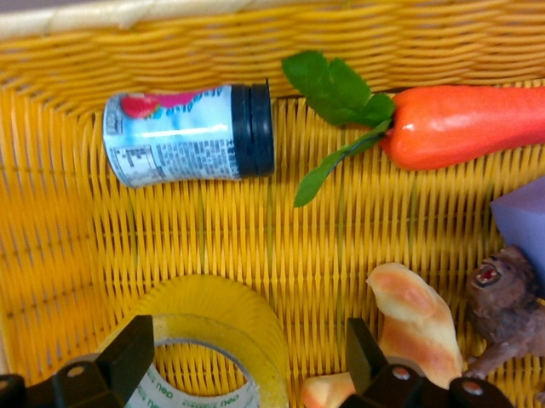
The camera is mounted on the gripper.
How far forward along the gripper's pointing direction does the tape sit relative to the gripper's fingertips?
The tape is 1.2 cm ahead.
Looking at the image, does the tape sit to the right of the end effector?
no
vertical distance from gripper axis to the tape (gripper frame)?
Offset is 0.2 cm up.
If the end effector travels 10 cm straight along where it's pointed, does it stop short of the yellow basket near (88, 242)?
no
is the yellow basket more right than the gripper fingers
no
